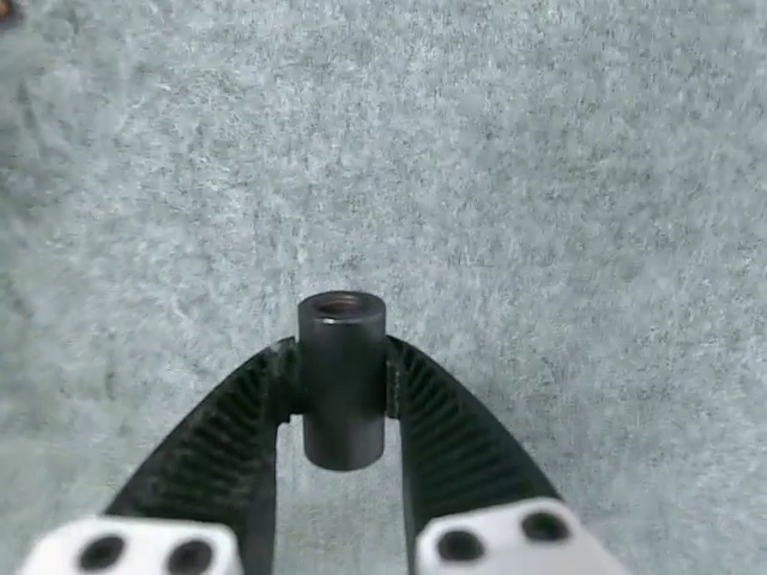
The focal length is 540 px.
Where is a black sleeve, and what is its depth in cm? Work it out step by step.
Pixel: (340, 381)
Edges: (343, 291), (343, 471)
Size in the image = 471 - 291 = 180 px
Actual size ~ 4.4 cm
Depth = focal length * actual size / size in the image = 540 * 4.4 / 180 = 13.2 cm
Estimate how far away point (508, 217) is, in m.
0.224
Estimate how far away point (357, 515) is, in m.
0.246
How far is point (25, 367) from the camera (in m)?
0.214
